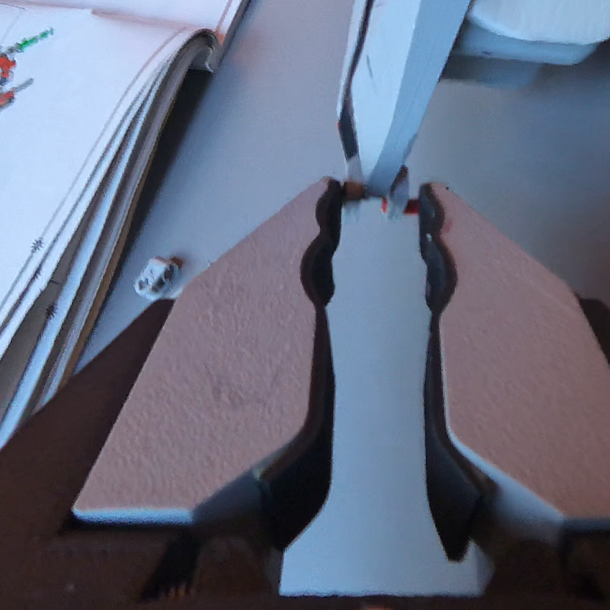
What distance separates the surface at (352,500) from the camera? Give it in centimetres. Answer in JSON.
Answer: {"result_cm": 17.2}
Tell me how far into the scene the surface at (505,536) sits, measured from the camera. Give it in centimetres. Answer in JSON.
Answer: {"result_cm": 7.0}
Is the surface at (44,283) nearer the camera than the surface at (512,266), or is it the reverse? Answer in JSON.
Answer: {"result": "surface at (512,266)"}
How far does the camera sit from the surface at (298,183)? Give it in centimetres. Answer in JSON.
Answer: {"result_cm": 21.2}
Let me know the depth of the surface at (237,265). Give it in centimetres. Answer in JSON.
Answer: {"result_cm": 10.5}
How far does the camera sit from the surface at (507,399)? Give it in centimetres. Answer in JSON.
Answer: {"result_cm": 7.6}
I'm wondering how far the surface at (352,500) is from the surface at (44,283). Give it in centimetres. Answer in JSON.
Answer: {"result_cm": 13.4}
